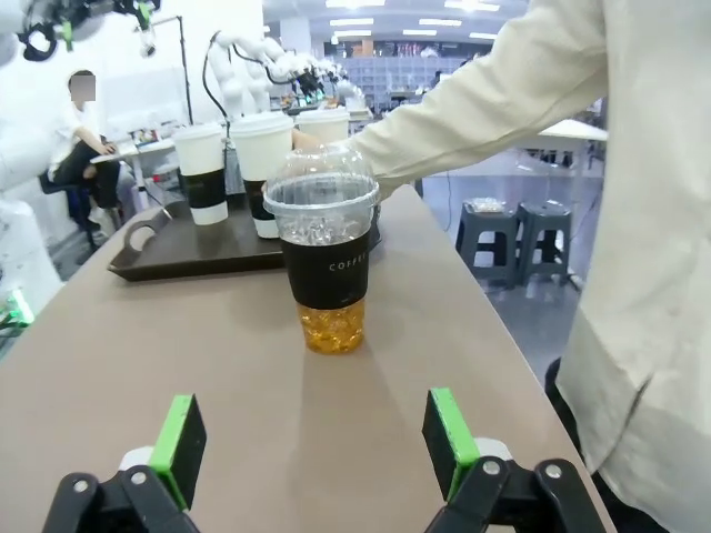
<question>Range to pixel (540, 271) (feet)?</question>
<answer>6.9 ft</answer>
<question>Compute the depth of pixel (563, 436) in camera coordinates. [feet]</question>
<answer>0.8 ft</answer>
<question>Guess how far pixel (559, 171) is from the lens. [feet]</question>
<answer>13.3 ft</answer>
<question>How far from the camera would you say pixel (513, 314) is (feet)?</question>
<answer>6.2 ft</answer>
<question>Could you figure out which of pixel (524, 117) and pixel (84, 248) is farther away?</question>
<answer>Pixel (84, 248)</answer>
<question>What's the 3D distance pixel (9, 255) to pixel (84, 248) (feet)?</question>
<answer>9.8 ft</answer>
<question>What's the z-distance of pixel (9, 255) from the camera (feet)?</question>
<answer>2.0 ft</answer>
